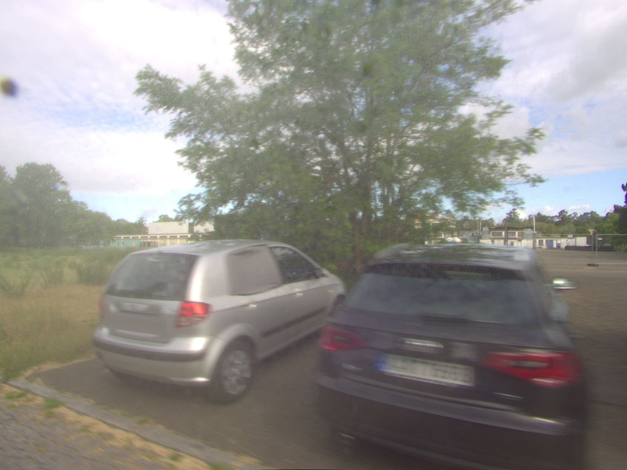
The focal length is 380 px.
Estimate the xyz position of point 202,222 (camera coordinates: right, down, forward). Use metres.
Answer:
(-2.63, -0.29, 8.99)

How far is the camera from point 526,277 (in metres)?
2.38

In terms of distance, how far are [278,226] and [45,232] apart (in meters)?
55.4

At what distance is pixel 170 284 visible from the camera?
394 centimetres

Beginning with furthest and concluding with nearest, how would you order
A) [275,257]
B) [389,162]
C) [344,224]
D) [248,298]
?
[389,162]
[344,224]
[275,257]
[248,298]

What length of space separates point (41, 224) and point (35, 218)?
136 inches

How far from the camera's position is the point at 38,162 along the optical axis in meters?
48.4

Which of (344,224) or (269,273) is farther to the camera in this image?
(344,224)

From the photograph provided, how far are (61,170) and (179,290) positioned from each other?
189ft

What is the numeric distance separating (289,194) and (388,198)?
652 centimetres

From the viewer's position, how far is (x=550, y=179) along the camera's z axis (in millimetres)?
11951

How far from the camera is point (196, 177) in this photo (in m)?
11.0

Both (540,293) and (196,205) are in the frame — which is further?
(196,205)

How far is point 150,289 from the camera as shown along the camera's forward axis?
13.6 ft

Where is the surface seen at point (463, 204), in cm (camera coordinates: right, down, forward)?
(433, -84, 1132)

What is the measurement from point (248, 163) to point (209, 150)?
28.6 inches

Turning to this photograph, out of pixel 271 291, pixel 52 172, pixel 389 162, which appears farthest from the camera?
pixel 52 172

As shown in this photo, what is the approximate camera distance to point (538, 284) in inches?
96.7

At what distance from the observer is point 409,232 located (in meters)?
15.8

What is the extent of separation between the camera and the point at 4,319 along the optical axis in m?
6.49

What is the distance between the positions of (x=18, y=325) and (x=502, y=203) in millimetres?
12495

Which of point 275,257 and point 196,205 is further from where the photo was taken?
point 196,205

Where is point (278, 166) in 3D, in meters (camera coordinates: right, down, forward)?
(-0.72, -1.33, 7.76)
